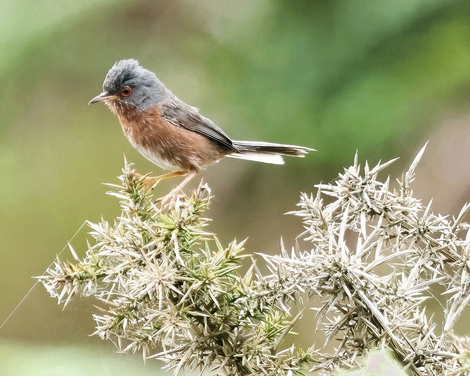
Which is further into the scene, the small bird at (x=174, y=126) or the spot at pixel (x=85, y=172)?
the spot at pixel (x=85, y=172)
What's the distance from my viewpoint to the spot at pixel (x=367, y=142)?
43.8 centimetres
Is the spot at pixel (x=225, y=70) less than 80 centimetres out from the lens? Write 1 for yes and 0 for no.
1
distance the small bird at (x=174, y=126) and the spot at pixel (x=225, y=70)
12.3 centimetres
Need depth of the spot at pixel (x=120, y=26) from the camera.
46.5 centimetres
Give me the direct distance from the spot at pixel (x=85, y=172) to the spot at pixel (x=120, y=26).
10.9 centimetres
